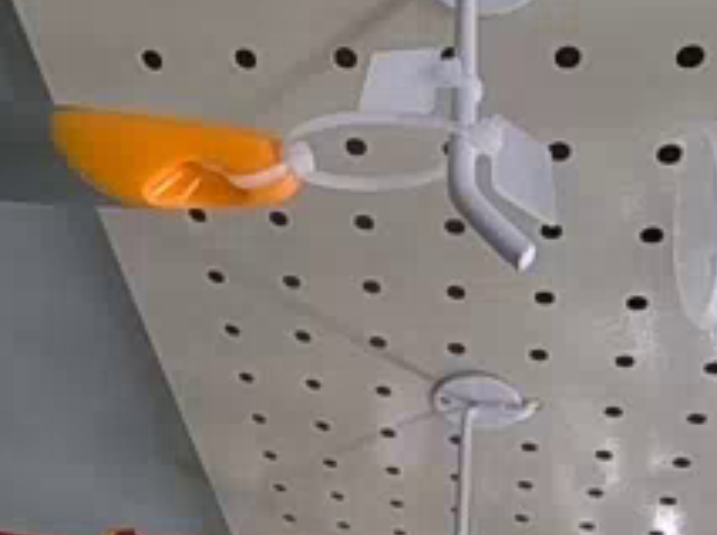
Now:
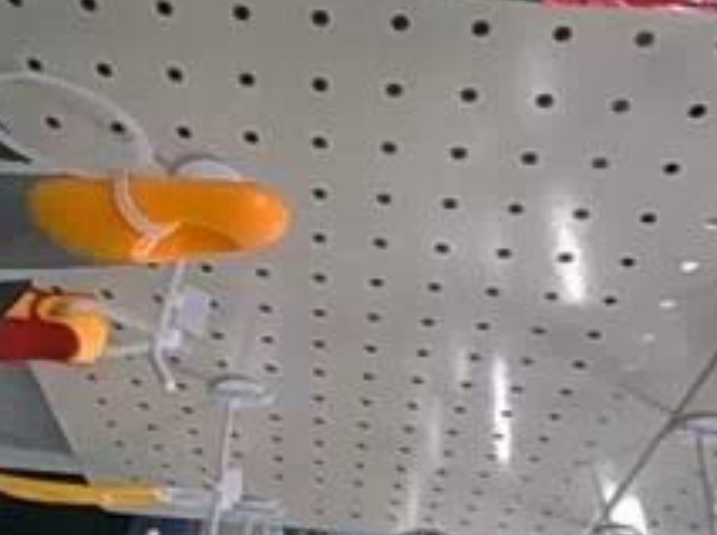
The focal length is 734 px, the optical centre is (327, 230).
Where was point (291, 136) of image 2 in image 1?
[588, 354]
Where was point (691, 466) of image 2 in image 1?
out of view
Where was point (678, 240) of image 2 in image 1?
out of view
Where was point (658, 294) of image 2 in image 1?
out of view
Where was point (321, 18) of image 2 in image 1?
[652, 234]
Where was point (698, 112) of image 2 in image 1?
out of view
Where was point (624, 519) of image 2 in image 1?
out of view
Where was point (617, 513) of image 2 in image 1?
out of view
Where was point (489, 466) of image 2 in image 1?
out of view
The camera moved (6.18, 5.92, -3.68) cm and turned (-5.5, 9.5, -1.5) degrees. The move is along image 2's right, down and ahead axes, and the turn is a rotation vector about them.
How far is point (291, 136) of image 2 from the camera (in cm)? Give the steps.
Same point in image 1: (588, 354)
Lens distortion: small
Corrected for the turn = (588, 354) rotated by (5.5, -9.5, 1.5) degrees = (453, 283)
Disparity in x = 453 − 291 = 162 px
Pixels from centre = 453 − 327 = 126 px
Depth = (focal length × move right − pixels from centre × move ahead) / disparity = (734 × 6.18 − 126 × (-3.68)) / 162 = (4536.12 − (-463.68)) / 162 = 4999.8 / 162 = 30.9 cm
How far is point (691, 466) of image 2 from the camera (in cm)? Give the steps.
Same point in image 1: out of view, so can't triangulate
Depth by eye ≈ 47.4 cm
